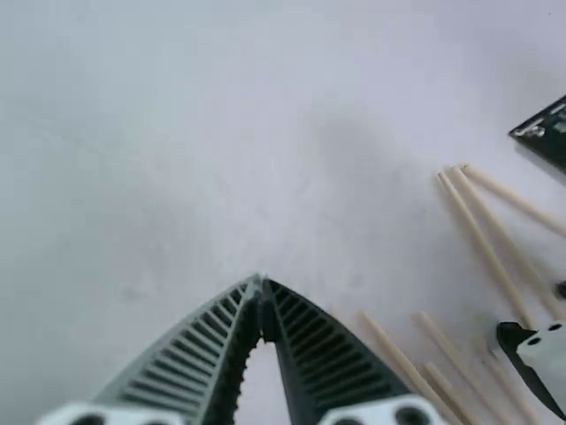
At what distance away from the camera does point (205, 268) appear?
199 millimetres

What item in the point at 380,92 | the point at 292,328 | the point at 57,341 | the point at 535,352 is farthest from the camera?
the point at 380,92

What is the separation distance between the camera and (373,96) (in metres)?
0.229

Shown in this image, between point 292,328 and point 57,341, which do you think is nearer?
point 292,328

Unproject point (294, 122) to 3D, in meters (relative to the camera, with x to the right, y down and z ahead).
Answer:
(0.012, -0.047, 0.223)

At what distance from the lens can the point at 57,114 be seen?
218mm

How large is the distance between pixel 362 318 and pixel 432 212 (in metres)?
0.067

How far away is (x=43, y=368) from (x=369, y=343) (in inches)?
5.94

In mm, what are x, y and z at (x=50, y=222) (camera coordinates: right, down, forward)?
(-111, 7, 202)

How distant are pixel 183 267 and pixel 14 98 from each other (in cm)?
13.3

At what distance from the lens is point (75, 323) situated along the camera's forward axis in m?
0.190

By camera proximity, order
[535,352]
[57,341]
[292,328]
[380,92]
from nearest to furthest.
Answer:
1. [292,328]
2. [535,352]
3. [57,341]
4. [380,92]

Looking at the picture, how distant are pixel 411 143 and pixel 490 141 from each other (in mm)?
44

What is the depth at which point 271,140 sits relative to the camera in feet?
0.719

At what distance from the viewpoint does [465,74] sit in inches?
9.23

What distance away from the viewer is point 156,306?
19.3 centimetres

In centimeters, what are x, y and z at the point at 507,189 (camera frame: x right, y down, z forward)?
(12.4, -1.0, 21.5)

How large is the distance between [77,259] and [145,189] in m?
0.047

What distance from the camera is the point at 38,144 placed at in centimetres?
21.3

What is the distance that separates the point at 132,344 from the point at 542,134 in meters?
0.243

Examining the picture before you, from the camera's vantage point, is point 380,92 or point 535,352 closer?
point 535,352

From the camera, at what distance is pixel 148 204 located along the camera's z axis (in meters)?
0.206

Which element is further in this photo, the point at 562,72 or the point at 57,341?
the point at 562,72
